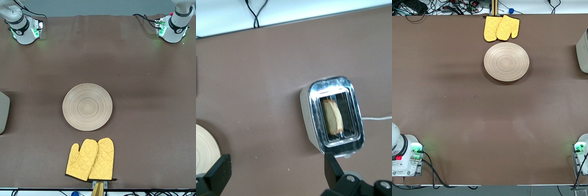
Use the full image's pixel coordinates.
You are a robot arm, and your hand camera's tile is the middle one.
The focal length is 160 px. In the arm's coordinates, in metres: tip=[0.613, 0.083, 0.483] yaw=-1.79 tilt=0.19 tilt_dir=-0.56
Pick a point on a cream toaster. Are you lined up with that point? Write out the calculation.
Cream toaster: pixel (308, 118)
Spot straight below the gripper: (277, 120)
Error right in the image ≈ 0.105 m
Error up in the image ≈ 0.013 m
Image right, in the arm's axes = (cos(yaw), sin(yaw)) = (cos(-1.79), sin(-1.79)) = (-0.217, -0.976)
Image up, in the arm's axes = (-sin(yaw), cos(yaw)) = (0.976, -0.217)
Move = error right · image right + error up · image up = 0.105 · (-0.217, -0.976) + 0.013 · (0.976, -0.217) = (-0.010, -0.105) m
New position = tip + move = (0.613, 0.083) + (-0.010, -0.105) = (0.603, -0.022) m
Length of the move = √((-0.010)² + (-0.105)²) = 0.105 m
Lined up (within 0.02 m)? 0.105 ≥ 0.02, so no
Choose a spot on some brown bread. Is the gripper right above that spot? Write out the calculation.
Brown bread: pixel (333, 116)
Spot straight below the gripper: (277, 120)
Error right in the image ≈ 0.160 m
Error up in the image ≈ 0.021 m
Image right, in the arm's axes = (cos(yaw), sin(yaw)) = (cos(-1.79), sin(-1.79)) = (-0.217, -0.976)
Image up, in the arm's axes = (-sin(yaw), cos(yaw)) = (0.976, -0.217)
Move = error right · image right + error up · image up = 0.160 · (-0.217, -0.976) + 0.021 · (0.976, -0.217) = (-0.014, -0.161) m
New position = tip + move = (0.613, 0.083) + (-0.014, -0.161) = (0.599, -0.078) m
Length of the move = √((-0.014)² + (-0.161)²) = 0.162 m
Lined up (within 0.02 m)? 0.162 ≥ 0.02, so no
